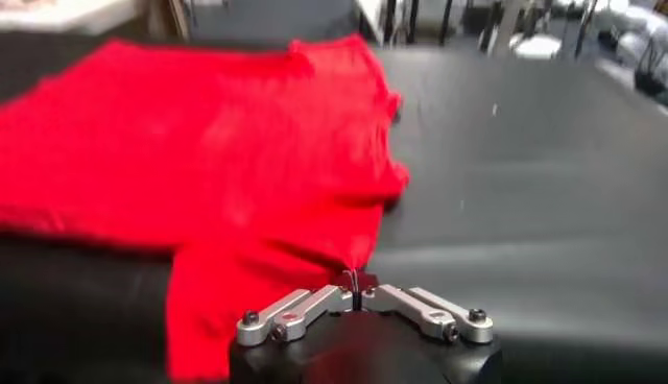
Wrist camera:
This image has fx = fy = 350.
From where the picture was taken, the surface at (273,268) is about 217 millimeters away.
